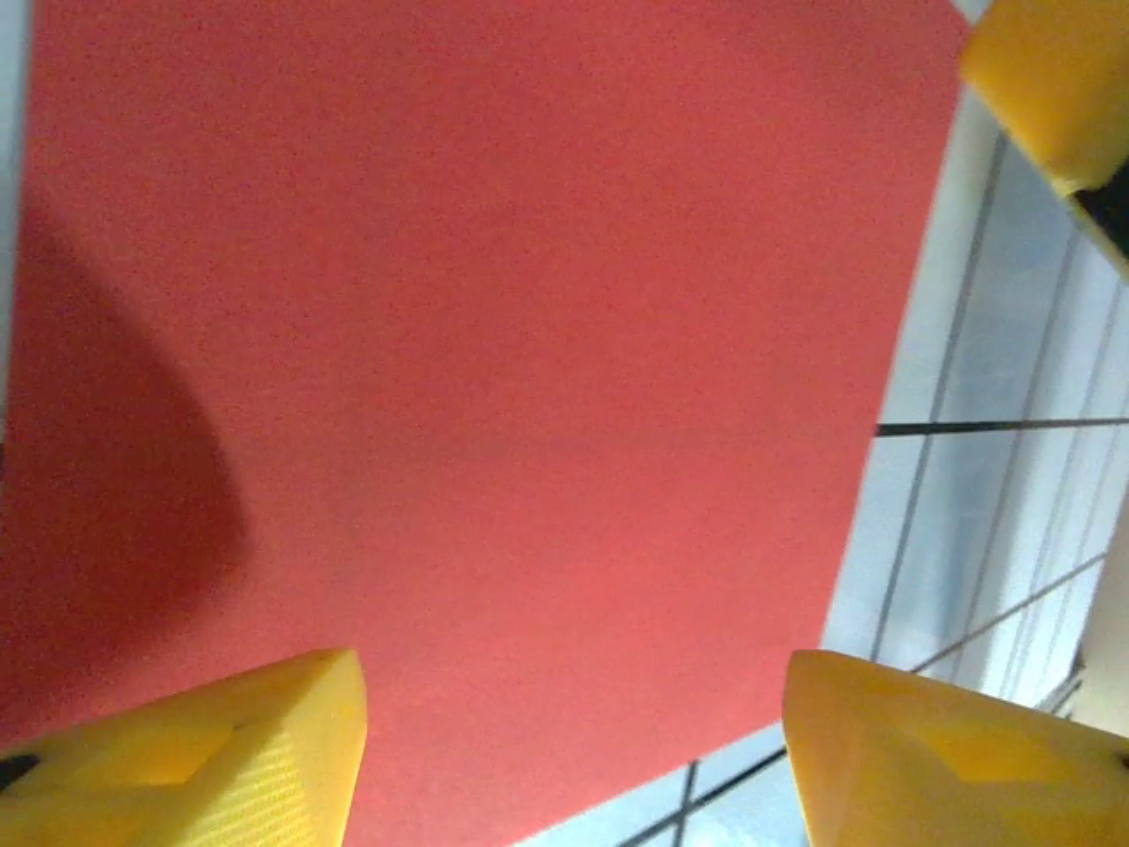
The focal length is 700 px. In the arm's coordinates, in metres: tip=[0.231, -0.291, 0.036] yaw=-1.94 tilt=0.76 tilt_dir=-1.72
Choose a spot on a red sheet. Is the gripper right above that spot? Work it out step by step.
Red sheet: pixel (456, 330)
Where the gripper would land: (457, 601)
Gap right in the picture ≈ 0.001 m
Gap up in the picture ≈ 0.044 m
Picture right, in the arm's axes = (cos(yaw), sin(yaw)) = (cos(-1.94), sin(-1.94)) = (-0.361, -0.933)
Picture up, in the arm's axes = (-sin(yaw), cos(yaw)) = (0.933, -0.361)
Move = gap right × picture right + gap up × picture up = 0.001 × (-0.361, -0.933) + 0.044 × (0.933, -0.361) = (0.041, -0.017) m
Goal = tip + move = (0.231, -0.291) + (0.041, -0.017) = (0.272, -0.308) m
Distance to move = √(0.041² + (-0.017)²) = 0.044 m
Lined up (within 0.02 m)? 0.044 ≥ 0.02, so no
